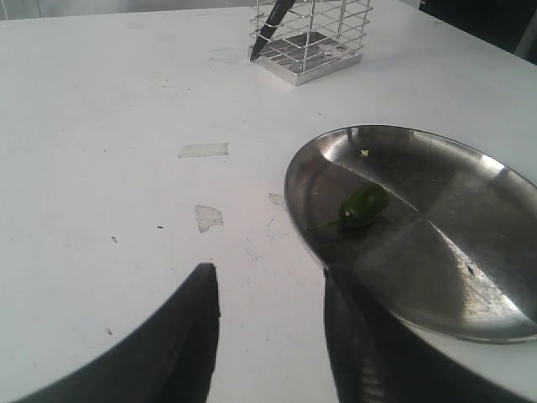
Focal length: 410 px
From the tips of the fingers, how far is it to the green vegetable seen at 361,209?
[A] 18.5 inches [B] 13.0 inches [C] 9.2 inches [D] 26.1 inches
[C] 9.2 inches
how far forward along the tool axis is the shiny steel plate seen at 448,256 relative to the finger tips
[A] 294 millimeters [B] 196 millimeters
[B] 196 millimeters
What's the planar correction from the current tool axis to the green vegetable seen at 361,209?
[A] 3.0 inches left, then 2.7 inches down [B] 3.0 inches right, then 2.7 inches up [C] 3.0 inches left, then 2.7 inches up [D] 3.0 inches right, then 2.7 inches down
[D] 3.0 inches right, then 2.7 inches down
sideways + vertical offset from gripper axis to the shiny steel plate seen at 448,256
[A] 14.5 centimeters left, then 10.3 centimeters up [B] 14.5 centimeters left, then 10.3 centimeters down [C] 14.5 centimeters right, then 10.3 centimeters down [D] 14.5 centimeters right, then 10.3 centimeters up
[C] 14.5 centimeters right, then 10.3 centimeters down
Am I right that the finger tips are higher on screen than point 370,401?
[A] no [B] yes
[B] yes
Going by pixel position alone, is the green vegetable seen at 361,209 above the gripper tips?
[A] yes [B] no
[A] yes
